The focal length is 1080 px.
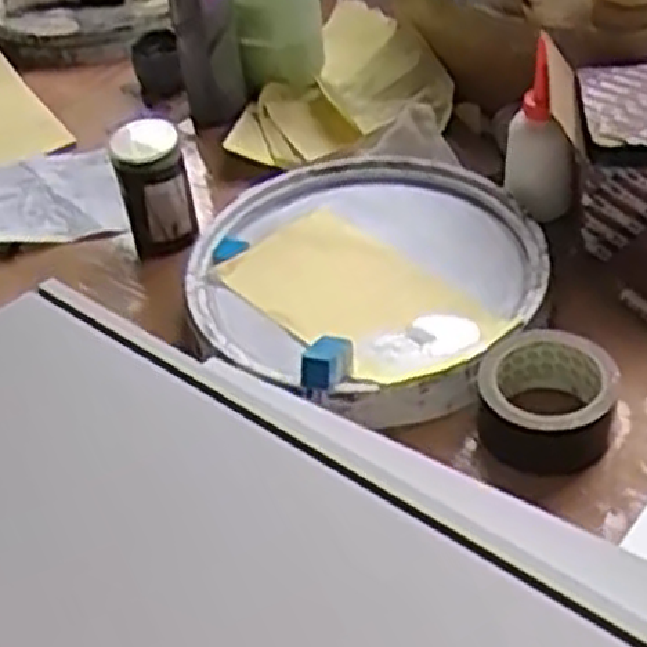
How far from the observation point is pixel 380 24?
101.8 centimetres

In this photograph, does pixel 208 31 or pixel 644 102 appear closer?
pixel 644 102

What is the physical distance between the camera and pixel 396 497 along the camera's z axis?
40.5 centimetres

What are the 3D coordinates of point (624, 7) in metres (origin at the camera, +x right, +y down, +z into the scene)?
(0.241, -0.254, 0.854)

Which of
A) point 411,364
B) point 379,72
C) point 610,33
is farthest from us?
point 379,72

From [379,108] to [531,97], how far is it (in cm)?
21.5

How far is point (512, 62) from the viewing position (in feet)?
3.003

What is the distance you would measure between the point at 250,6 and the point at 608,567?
65.6cm

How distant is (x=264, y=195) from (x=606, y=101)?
11.12 inches

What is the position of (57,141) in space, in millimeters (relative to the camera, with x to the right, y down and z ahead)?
(-246, -169, 1027)

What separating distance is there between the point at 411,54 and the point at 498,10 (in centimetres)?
10.0

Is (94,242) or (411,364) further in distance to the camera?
(94,242)

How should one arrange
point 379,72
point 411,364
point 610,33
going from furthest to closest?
point 379,72, point 610,33, point 411,364

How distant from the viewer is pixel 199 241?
0.864 m

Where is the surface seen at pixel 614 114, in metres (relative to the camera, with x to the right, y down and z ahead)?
(0.216, -0.156, 0.790)

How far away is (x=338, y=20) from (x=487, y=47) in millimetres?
172

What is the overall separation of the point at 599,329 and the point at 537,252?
0.265 ft

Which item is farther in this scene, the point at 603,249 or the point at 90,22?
the point at 90,22

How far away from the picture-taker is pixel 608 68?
0.850 m

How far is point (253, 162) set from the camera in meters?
0.964

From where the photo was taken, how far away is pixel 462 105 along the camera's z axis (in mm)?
955

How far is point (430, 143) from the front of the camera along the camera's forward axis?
0.924 metres

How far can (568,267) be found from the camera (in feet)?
2.836
